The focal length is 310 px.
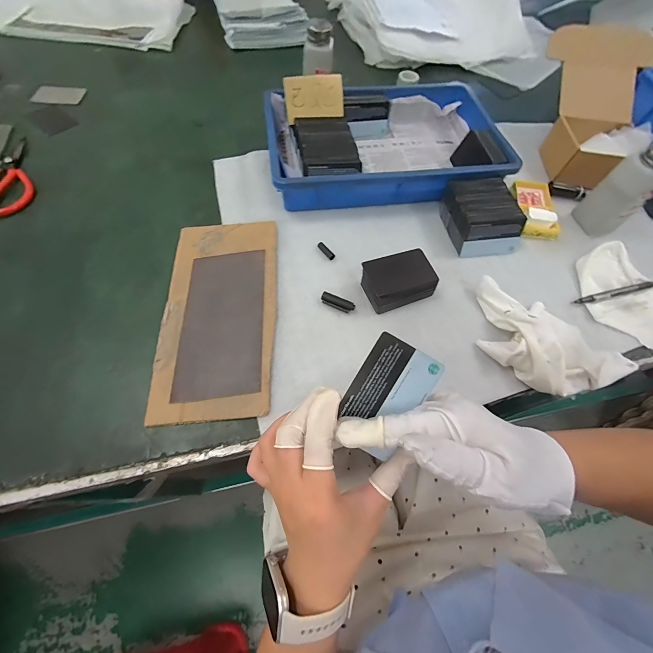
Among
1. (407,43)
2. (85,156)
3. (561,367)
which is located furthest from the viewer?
(407,43)

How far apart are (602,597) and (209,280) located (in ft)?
1.53

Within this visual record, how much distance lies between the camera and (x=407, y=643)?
22.7 centimetres

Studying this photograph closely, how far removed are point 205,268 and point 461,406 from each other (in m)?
0.35

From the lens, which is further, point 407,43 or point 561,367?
point 407,43

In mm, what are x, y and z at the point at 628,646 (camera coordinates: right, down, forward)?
(178, 189, 183)

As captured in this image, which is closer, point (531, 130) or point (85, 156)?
point (85, 156)

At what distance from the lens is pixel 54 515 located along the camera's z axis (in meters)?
0.79

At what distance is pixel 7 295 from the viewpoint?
380mm

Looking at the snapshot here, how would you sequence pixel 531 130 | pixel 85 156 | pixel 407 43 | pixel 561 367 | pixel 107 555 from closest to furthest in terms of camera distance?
pixel 561 367 < pixel 85 156 < pixel 531 130 < pixel 407 43 < pixel 107 555

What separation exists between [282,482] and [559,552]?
1.19 metres

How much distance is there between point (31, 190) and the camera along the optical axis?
0.47 m

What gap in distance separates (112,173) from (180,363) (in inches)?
13.90

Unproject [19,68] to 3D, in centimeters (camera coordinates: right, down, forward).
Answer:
(-61.4, -51.7, 62.0)

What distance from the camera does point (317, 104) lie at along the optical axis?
49.9 cm

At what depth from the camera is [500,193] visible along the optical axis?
1.473ft

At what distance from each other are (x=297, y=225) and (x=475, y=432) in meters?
0.37

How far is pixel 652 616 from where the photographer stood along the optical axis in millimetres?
193

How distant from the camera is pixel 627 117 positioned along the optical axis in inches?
20.56

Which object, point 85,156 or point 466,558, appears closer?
point 466,558

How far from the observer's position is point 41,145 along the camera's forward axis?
0.51 meters

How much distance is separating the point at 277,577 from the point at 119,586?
37.82 inches

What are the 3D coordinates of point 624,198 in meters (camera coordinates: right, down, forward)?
(0.415, -0.178, 0.431)
